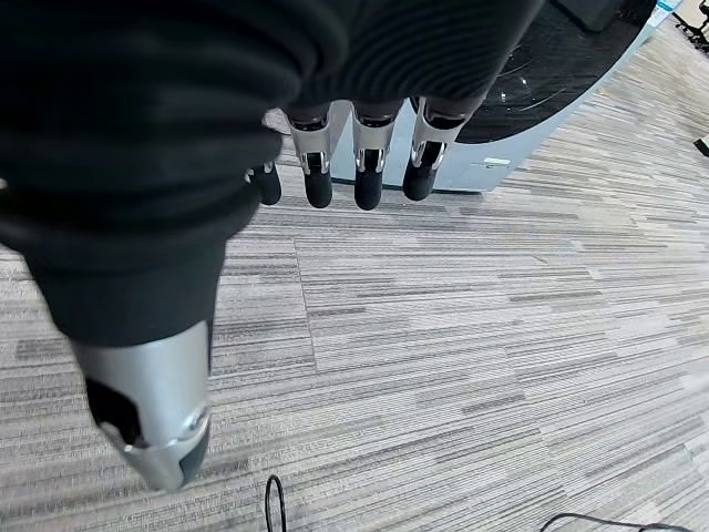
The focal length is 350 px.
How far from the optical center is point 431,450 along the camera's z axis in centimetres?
61.2

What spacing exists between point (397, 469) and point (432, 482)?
2.63 inches

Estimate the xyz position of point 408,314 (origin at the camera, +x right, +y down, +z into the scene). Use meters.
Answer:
(0.152, 0.066, 0.741)

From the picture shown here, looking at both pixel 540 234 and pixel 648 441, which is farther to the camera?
pixel 540 234

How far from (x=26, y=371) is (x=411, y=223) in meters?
0.79

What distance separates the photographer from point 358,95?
0.09 metres

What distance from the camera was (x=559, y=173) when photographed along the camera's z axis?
124.7cm

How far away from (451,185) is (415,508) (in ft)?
2.52

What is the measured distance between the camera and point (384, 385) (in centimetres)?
64.5

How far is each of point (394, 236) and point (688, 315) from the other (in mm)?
998

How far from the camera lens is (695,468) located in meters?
0.78

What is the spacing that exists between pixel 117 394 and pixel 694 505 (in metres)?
1.14

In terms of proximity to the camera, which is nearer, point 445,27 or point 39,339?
point 445,27

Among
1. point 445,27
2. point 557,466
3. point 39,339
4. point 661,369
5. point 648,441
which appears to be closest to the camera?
point 445,27

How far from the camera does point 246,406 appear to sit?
55.8 centimetres

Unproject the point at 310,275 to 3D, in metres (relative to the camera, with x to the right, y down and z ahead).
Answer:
(-0.054, -0.016, 0.711)

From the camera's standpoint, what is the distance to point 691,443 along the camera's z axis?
81.1 centimetres

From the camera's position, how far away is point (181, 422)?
78 mm

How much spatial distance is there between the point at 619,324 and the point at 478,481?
663 mm

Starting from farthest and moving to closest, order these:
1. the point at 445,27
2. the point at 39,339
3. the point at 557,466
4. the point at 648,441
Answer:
the point at 648,441, the point at 557,466, the point at 39,339, the point at 445,27

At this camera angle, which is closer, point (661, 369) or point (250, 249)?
point (250, 249)

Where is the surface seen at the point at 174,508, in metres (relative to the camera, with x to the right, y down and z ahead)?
(-0.222, 0.307, 0.475)

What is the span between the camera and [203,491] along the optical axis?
0.49 m
